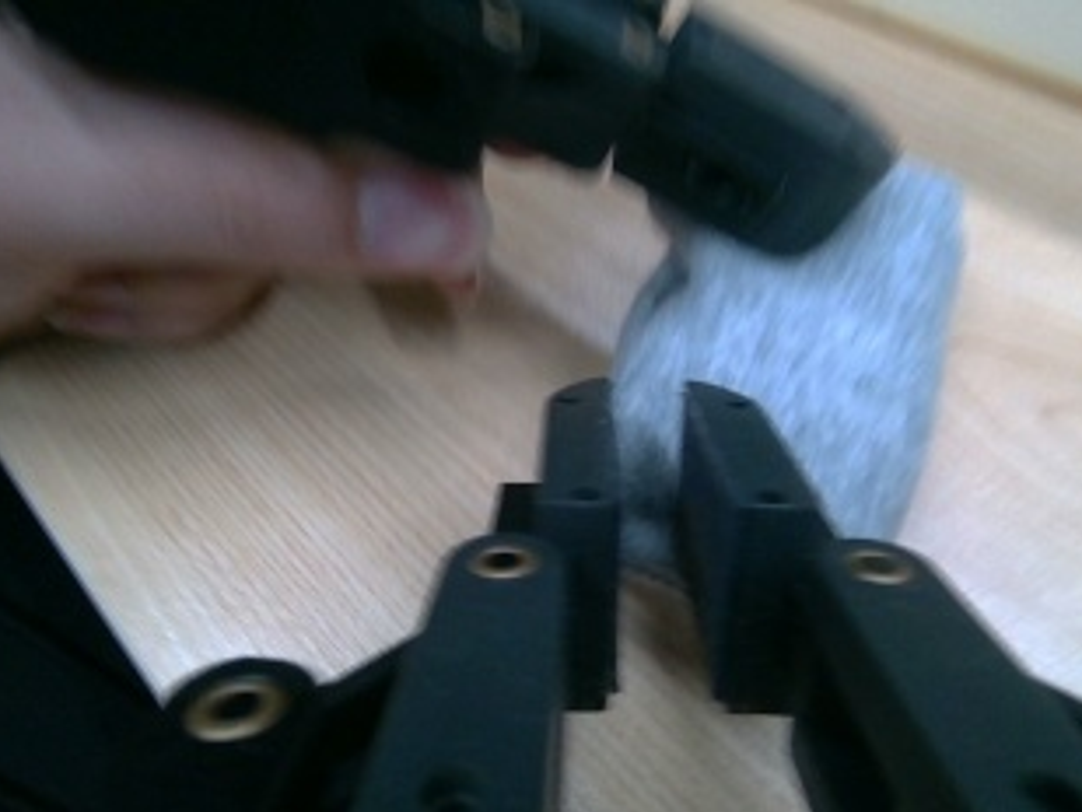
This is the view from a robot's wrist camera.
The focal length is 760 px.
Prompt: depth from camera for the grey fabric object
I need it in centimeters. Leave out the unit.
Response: 11.5

